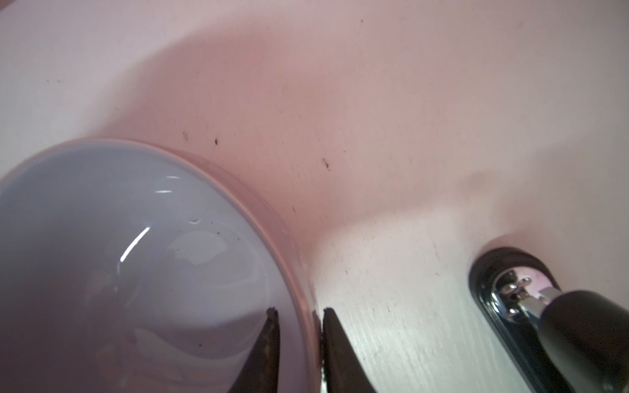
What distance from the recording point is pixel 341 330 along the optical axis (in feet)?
0.258

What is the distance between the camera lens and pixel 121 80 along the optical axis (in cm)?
14.6

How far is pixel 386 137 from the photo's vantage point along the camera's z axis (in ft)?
0.412

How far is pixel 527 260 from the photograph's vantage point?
11.2cm

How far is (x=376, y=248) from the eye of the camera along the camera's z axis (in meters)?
0.130

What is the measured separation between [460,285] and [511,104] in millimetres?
96

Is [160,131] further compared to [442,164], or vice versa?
[160,131]

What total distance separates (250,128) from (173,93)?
0.056 meters

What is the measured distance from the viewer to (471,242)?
0.123 metres

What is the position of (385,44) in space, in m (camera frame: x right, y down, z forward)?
(0.047, -0.080, 0.123)

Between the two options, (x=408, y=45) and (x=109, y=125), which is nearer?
(x=408, y=45)

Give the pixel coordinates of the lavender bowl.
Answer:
[136, 254]

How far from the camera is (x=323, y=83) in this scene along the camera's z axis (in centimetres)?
12.9

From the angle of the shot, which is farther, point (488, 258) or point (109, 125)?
point (109, 125)

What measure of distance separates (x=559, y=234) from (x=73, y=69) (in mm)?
312

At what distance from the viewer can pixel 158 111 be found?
14.4cm

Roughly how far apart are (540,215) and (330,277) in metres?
0.117

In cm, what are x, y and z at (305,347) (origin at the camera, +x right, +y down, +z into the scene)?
(0.1, 4.7, 7.3)
